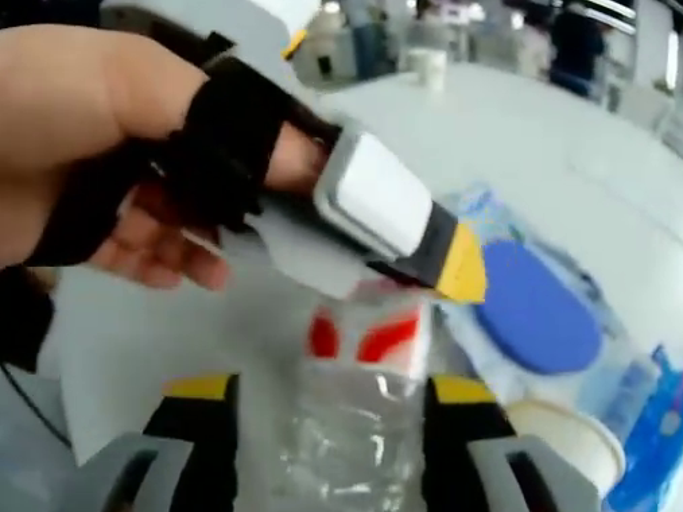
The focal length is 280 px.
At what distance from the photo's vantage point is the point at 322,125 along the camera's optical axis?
0.198 ft

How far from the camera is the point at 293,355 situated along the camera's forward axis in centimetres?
15.6

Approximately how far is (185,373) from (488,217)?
0.242m

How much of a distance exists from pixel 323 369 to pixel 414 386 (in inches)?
1.30

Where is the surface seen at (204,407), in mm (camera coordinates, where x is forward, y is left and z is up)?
(75, 43, -49)

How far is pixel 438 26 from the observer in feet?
5.927

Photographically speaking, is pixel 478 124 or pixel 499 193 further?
pixel 478 124

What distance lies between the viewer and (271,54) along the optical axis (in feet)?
0.210

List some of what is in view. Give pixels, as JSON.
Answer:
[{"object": "white cup", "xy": [569, 427]}]

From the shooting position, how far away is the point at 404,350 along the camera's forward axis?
0.097m

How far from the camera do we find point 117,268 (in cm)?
8.7

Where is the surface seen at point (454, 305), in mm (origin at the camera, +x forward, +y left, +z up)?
(163, -69, -30)

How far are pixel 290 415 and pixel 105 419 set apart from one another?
13.8 cm

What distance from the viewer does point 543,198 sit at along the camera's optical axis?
227 millimetres

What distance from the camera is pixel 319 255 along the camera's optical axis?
0.232 feet

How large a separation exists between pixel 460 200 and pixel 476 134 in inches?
7.73

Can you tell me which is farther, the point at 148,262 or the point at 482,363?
the point at 482,363
